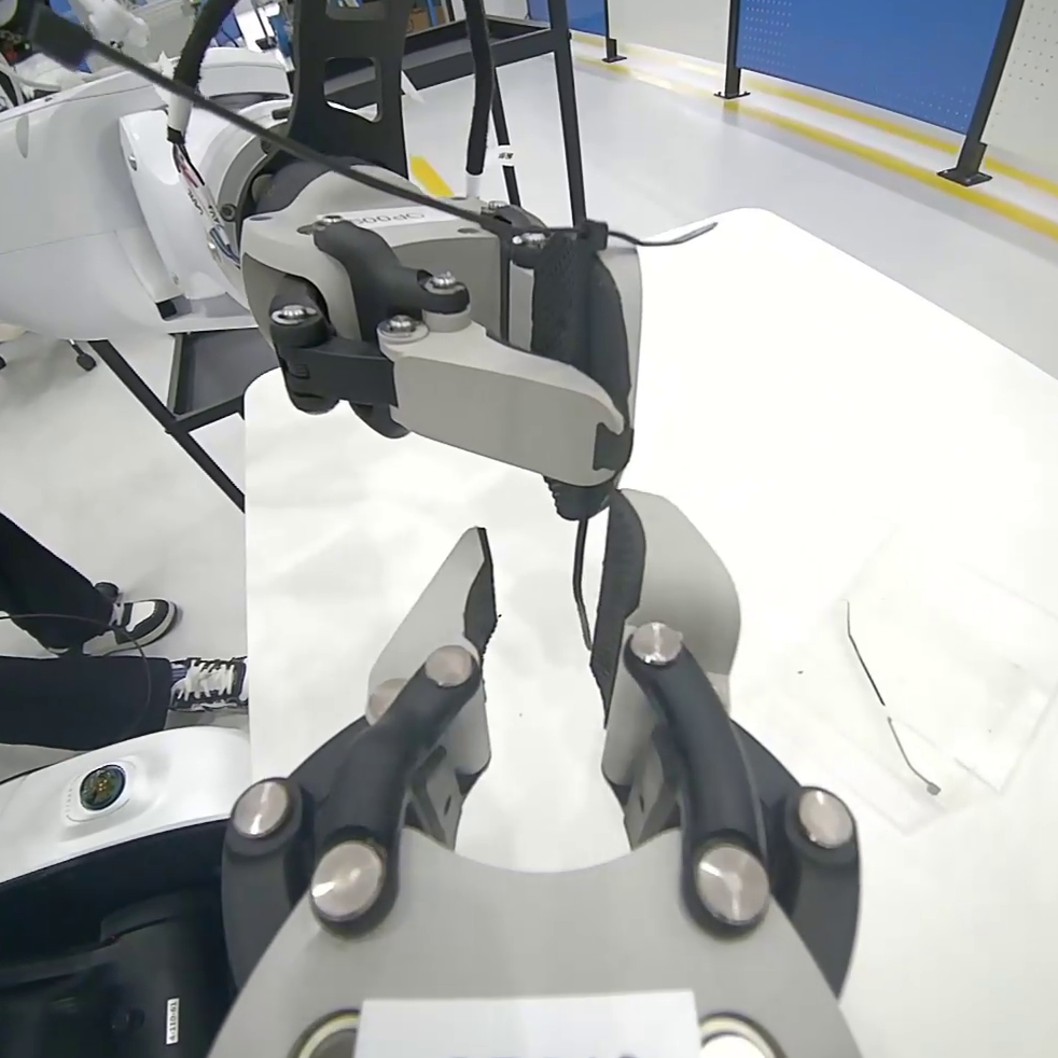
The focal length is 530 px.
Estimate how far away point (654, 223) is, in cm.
169.3
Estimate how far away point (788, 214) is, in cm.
161.8
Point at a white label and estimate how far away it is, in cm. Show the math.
Location: (649, 1032)
Opposite edges: (360, 1032), (698, 1032)
Span in pixels = 698 − 360 = 338 px
Actual span ≈ 3.3 cm
Depth = focal length × actual span / span in pixels = 530 × 3.3 / 338 = 5.2 cm
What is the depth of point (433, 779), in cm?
7.9
